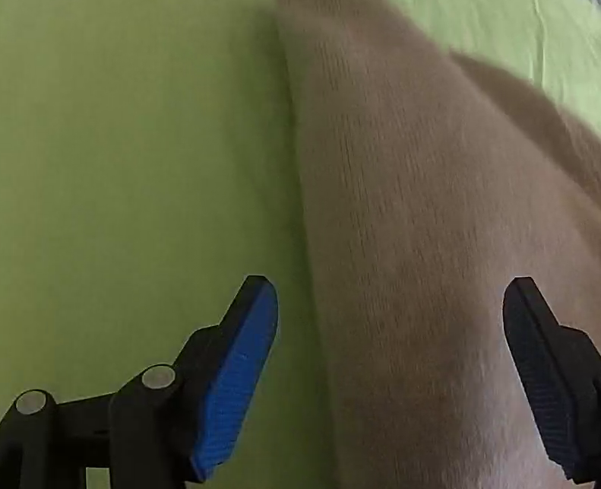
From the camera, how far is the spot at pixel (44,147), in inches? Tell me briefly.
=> Around 7.0 in.
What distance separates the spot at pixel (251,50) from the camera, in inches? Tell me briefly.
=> 9.3 in from the camera.
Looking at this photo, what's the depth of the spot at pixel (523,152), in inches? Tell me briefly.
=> 7.3 in.
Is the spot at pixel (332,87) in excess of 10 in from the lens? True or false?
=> False.
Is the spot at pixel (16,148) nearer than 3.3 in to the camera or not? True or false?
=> False.
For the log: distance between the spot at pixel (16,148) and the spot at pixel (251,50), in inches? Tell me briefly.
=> I get 5.3 in.
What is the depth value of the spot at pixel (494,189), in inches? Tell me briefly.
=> The depth is 6.4 in.
